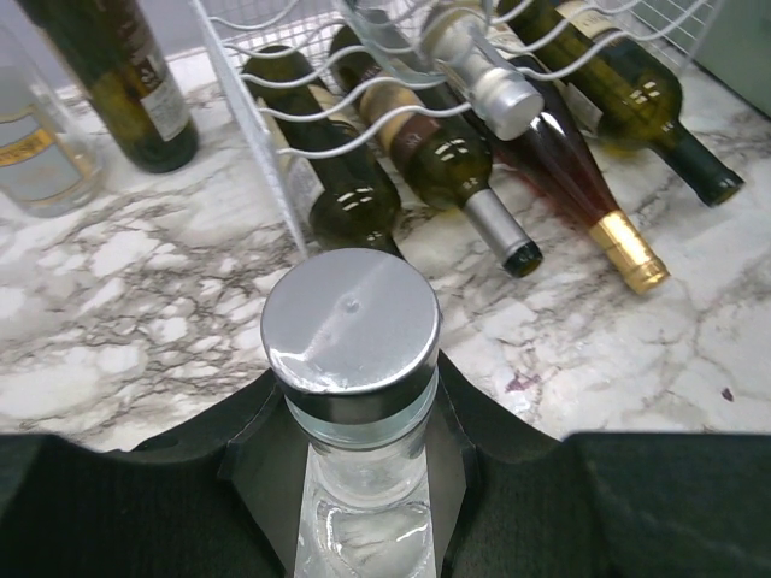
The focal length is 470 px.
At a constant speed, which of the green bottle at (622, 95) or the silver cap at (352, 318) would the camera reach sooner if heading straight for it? The silver cap
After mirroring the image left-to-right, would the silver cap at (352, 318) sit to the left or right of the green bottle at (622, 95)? Right
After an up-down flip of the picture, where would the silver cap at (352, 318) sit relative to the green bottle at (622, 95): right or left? Left
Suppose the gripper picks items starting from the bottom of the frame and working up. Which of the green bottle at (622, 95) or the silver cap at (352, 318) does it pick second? The green bottle
